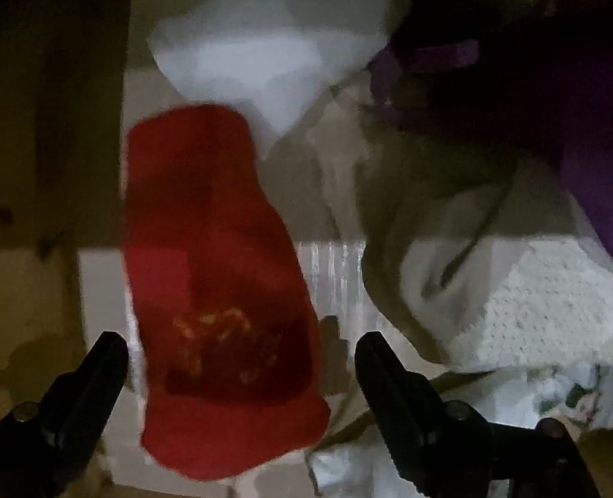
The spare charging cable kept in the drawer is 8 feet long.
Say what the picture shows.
The picture shows a dimly lit view past a black gripper of a red fabric item lying among several pale fabric items and something purple.
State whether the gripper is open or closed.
The gripper is open.
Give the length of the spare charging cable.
8 feet
How far apart, point to point, are the white garment located at x=280, y=32 and the spot at pixel x=332, y=361?
123 mm
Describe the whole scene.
A red piece of fabric with a faded yellowish design lies on a pale surface, between two black gripper fingers. Around it are white and off-white fabrics, one with a bumpy texture and one with a floral print, and something dark purple is at the top right. The lighting is dim, with shadows across the scene.
